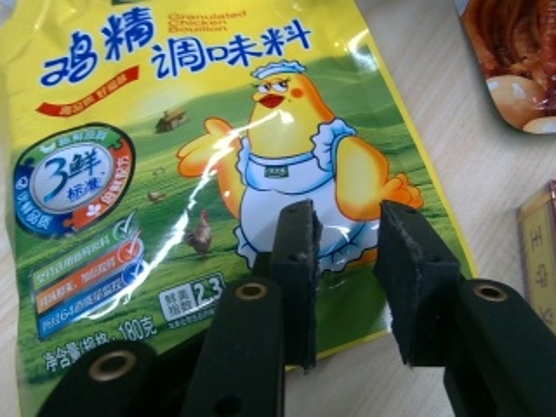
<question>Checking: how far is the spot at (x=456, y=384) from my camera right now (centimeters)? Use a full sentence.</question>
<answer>The spot at (x=456, y=384) has a depth from the camera of 6.5 cm.</answer>
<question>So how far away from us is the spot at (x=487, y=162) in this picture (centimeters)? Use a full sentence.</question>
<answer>In camera coordinates, the spot at (x=487, y=162) has a depth of 13.0 cm.</answer>
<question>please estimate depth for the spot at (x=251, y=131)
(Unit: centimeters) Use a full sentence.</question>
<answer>In this image, the depth of the spot at (x=251, y=131) is roughly 12.4 cm.</answer>
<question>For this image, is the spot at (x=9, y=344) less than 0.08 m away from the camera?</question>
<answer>No.</answer>
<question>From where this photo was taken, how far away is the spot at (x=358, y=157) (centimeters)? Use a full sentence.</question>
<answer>The depth of the spot at (x=358, y=157) is 12.1 cm.</answer>
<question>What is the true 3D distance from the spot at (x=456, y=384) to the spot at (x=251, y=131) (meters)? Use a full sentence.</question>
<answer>The spot at (x=456, y=384) and the spot at (x=251, y=131) are 0.091 m apart.</answer>
